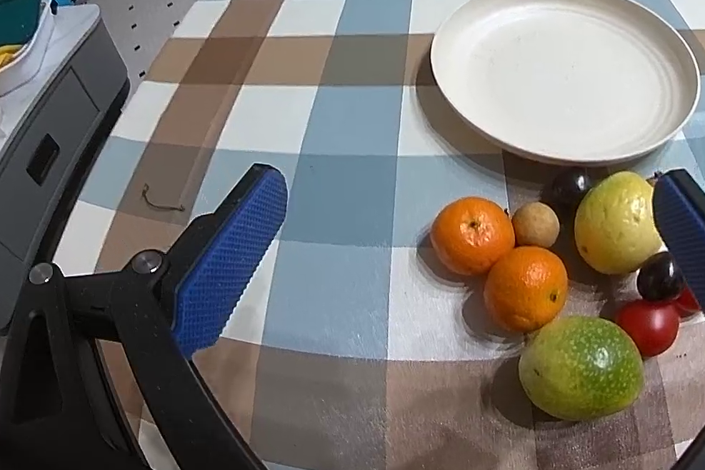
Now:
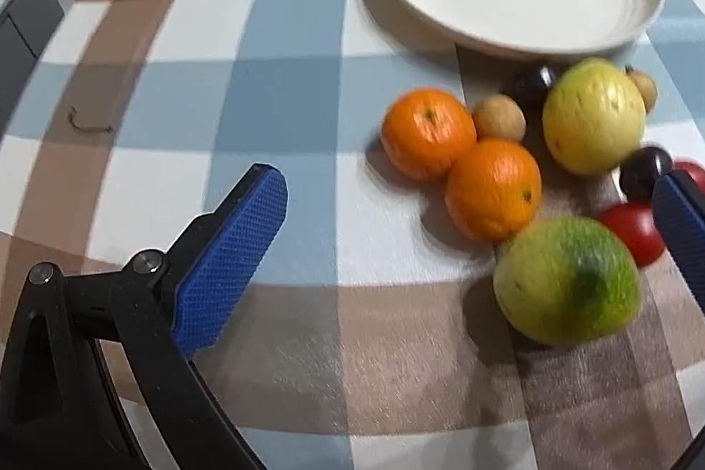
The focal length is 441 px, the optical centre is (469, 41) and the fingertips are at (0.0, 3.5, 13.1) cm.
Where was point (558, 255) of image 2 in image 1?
[571, 351]
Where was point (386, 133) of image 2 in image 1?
[435, 235]
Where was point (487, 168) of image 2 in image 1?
[520, 272]
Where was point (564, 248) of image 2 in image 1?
[577, 344]
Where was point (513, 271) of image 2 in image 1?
[533, 360]
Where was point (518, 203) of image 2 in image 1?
[545, 302]
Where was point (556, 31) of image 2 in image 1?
[595, 137]
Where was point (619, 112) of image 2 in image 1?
[640, 223]
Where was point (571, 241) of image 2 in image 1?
[583, 339]
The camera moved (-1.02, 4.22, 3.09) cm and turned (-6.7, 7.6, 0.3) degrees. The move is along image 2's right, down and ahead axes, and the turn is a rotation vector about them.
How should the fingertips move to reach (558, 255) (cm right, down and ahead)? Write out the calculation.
In image 1: (571, 351)
Lens distortion: too large to triangulate
Estimated depth ≈ 16.2 cm
Right of the camera ≈ 3.7 cm
Down from the camera ≈ 8.7 cm
From the fingertips = (right, down, depth) - fingertips = (3.7, 8.7, 16.2) - (0.0, 3.5, 13.1) = (3.7, 5.2, 3.1) cm
Between the fingers? no
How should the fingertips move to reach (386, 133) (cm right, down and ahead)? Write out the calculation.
In image 1: (435, 235)
Lens distortion: too large to triangulate
Estimated depth ≈ 23.4 cm
Right of the camera ≈ -4.5 cm
Down from the camera ≈ 5.0 cm
From the fingertips = (right, down, depth) - fingertips = (-4.5, 5.0, 23.4) - (0.0, 3.5, 13.1) = (-4.5, 1.5, 10.3) cm
Between the fingers? no
